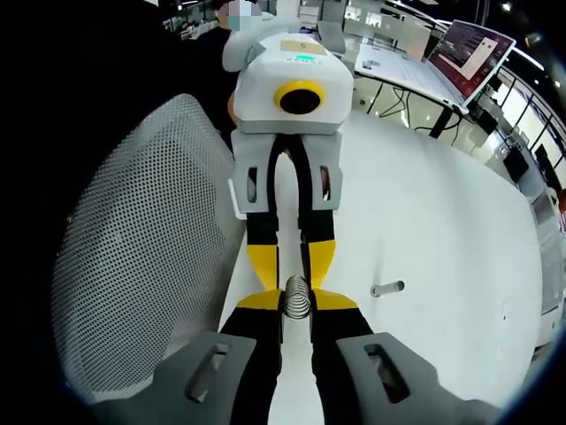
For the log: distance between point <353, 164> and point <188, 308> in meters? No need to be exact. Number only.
0.33

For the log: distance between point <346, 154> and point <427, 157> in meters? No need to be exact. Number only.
0.22

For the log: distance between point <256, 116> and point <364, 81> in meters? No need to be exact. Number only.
2.85

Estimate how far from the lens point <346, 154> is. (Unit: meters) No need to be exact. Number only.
0.32

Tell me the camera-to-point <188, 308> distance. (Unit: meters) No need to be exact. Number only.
0.18

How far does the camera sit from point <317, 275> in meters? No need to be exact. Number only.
0.13

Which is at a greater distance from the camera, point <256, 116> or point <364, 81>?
point <364, 81>

